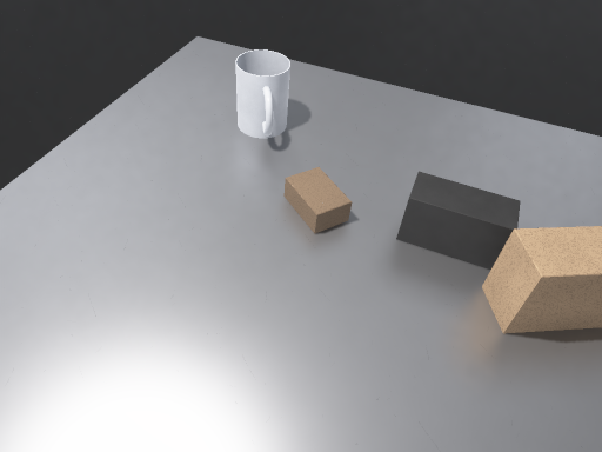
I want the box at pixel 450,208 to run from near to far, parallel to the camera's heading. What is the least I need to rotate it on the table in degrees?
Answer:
73
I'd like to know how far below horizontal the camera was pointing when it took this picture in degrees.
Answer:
45
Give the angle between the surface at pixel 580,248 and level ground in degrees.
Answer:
0
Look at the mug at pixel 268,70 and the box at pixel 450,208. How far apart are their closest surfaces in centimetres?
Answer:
19.9
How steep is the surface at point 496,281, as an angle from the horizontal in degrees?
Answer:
90
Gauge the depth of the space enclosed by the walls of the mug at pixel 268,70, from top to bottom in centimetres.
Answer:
9.0
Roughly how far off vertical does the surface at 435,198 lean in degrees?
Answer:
89
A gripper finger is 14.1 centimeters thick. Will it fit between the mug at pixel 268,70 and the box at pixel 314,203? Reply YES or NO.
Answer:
NO
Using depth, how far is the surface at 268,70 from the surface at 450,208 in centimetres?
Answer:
33.9
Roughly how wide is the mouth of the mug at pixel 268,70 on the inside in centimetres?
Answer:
7.1
